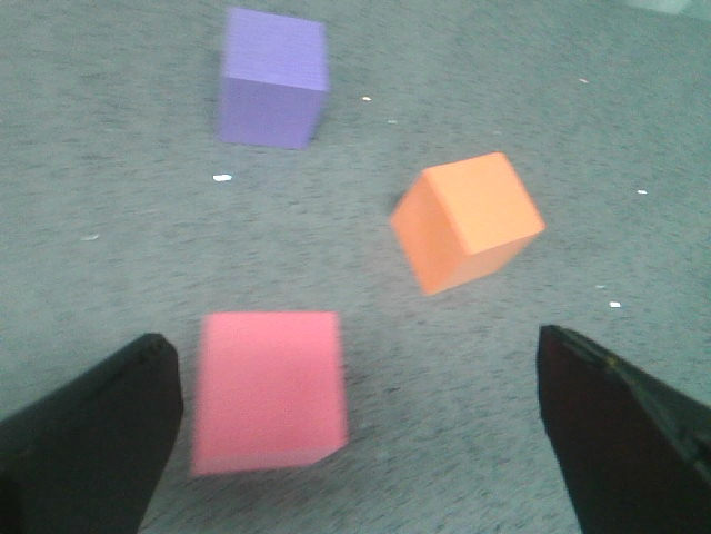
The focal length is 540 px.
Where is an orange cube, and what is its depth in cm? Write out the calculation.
Position in the image: (468, 216)
Edges: (402, 247), (525, 189)
Apparent size = √((525 − 402)² + (247 − 189)²) = 136 px
Real size ≈ 8.5 cm
Distance from the camera = focal length × real size / apparent size = 540 × 8.5 / 136 = 33.8 cm
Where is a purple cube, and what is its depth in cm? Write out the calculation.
Position in the image: (274, 67)
Edges: (221, 73), (328, 84)
Apparent size = √((328 − 221)² + (84 − 73)²) = 108 px
Real size ≈ 6.3 cm
Distance from the camera = focal length × real size / apparent size = 540 × 6.3 / 108 = 31.5 cm
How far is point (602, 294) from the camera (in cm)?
39.4
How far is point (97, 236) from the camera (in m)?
0.308
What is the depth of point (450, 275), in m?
0.327
